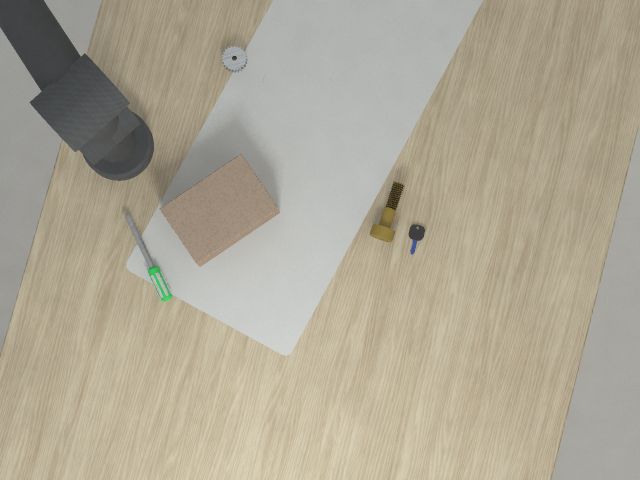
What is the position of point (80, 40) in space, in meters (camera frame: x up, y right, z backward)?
(0.378, -0.453, -2.551)

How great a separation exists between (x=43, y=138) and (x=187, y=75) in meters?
0.860

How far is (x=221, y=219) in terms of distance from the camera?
1.677 metres

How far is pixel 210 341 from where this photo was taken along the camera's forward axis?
1716 mm

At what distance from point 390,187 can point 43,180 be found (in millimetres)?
1000

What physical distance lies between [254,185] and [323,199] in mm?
102

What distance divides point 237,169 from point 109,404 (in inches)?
13.38

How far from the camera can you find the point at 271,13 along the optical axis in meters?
1.755

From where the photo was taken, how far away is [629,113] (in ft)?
5.725

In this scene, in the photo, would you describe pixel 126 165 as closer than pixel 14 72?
Yes

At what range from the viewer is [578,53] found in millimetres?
1752

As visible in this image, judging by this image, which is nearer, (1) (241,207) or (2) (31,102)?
(2) (31,102)

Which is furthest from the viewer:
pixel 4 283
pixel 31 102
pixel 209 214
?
pixel 4 283

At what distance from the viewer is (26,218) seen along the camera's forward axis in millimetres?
2520

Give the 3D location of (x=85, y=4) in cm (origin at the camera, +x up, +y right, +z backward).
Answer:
(44.7, -44.5, -255.8)

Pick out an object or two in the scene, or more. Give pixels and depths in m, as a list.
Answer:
- box (220,210): 1.678 m
- bolt (388,215): 1.709 m

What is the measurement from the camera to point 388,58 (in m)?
1.750

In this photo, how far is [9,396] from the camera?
5.608 feet
